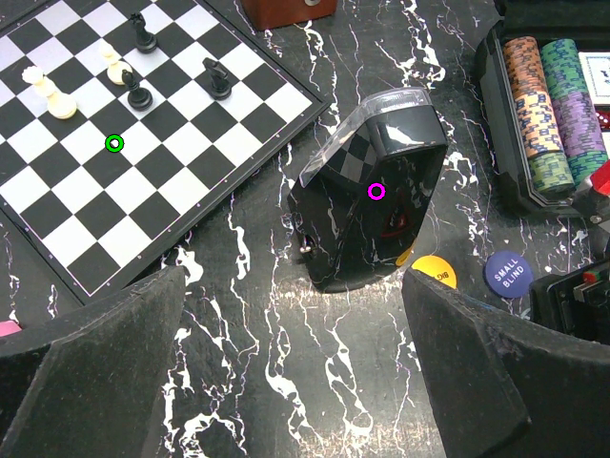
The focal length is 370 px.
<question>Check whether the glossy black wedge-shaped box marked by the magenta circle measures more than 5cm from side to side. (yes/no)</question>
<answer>Yes</answer>
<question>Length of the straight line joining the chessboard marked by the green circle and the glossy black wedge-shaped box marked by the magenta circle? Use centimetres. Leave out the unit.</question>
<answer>28.2</answer>
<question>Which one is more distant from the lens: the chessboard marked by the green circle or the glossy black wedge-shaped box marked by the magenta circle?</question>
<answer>chessboard</answer>
